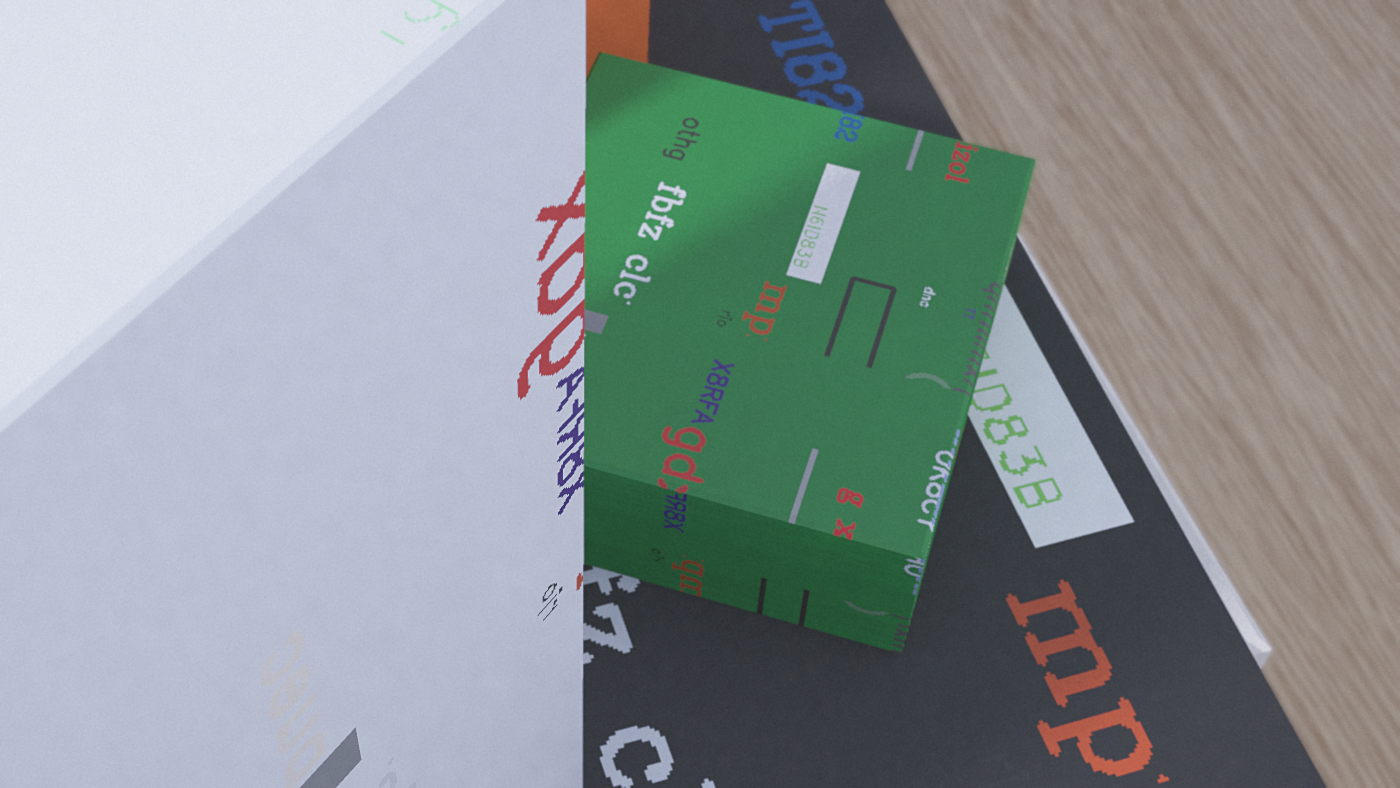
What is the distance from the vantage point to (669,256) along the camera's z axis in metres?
0.33

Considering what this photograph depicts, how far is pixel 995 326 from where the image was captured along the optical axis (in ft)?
1.18

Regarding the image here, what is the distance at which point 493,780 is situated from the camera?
0.856ft

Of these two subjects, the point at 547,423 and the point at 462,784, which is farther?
the point at 462,784

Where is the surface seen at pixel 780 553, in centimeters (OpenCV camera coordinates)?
(1.2, 2.4, 30.5)

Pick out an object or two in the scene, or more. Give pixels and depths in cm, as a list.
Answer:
- box [780,342]: 31.7 cm

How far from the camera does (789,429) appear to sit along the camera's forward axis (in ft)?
1.01

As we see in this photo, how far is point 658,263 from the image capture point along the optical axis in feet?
1.07

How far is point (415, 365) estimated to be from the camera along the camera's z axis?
18.4 cm

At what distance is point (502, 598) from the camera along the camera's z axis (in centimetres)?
23.2

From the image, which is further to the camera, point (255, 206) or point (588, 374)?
point (588, 374)

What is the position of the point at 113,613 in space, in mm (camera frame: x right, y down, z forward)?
(-46, 17, 161)

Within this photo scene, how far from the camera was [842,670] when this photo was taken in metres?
0.32

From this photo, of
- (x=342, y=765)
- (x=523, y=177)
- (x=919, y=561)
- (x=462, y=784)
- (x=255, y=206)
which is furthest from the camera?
(x=919, y=561)

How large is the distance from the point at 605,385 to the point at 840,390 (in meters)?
0.04

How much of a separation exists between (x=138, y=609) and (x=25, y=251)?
0.03 meters

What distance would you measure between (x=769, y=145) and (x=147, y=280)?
8.17 inches
